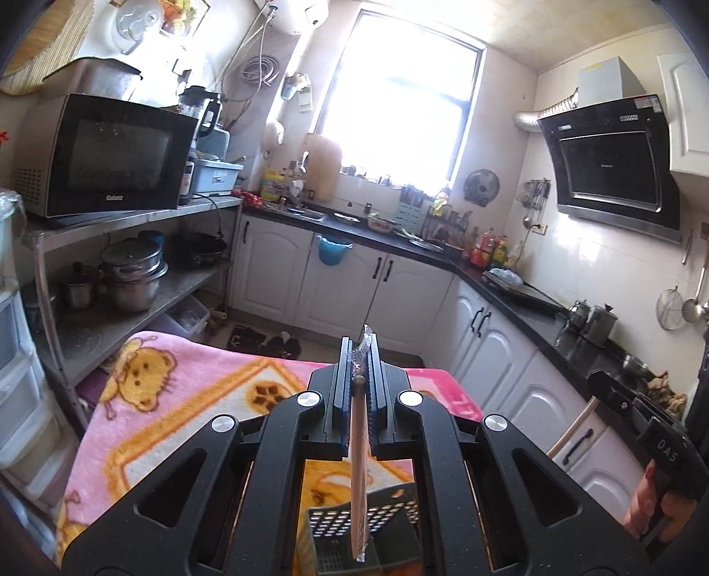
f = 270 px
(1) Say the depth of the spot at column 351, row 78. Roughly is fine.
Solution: approximately 6 ft
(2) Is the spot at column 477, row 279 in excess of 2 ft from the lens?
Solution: yes
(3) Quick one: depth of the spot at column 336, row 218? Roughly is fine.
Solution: approximately 6 ft
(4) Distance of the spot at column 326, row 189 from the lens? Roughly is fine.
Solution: approximately 6 ft
